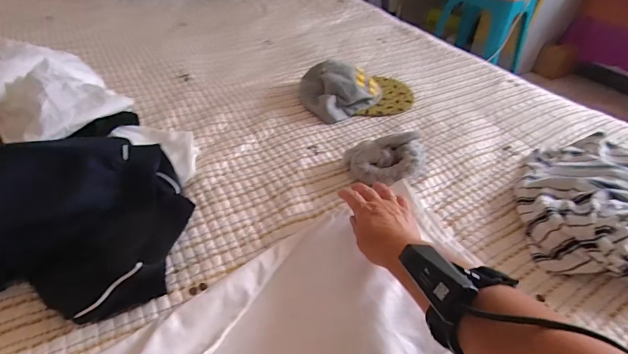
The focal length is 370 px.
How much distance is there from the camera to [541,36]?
200.0cm

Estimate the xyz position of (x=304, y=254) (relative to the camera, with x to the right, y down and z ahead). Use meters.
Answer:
(-0.012, 0.099, 0.474)

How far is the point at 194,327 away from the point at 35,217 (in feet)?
0.720

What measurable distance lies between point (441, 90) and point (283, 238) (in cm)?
58.8

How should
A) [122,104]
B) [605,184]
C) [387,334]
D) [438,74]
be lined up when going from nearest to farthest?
[387,334]
[605,184]
[122,104]
[438,74]

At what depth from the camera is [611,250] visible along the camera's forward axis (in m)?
0.438

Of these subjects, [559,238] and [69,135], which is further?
[69,135]

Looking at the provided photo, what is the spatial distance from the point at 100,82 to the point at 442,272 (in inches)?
30.79

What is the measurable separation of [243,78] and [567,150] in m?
0.683

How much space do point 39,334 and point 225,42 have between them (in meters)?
0.871

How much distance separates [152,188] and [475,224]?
451 millimetres

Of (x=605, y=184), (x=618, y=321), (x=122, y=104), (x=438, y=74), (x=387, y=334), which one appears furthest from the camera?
(x=438, y=74)

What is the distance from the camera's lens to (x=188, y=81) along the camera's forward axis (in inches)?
33.54

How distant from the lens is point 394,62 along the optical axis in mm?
1001

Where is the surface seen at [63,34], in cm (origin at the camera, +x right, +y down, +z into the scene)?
(-67.5, -38.5, 100.5)

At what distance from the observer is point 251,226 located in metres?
0.522

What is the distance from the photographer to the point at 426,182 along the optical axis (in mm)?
610

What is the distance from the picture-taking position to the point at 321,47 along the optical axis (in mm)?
1049

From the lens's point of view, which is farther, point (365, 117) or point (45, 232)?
point (365, 117)

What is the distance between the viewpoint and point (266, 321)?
1.312 feet

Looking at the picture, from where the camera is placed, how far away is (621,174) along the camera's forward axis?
0.527 meters

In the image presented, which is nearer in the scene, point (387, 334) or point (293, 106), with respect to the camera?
point (387, 334)

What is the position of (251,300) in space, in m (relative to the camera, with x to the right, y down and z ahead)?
(-0.070, 0.137, 0.416)
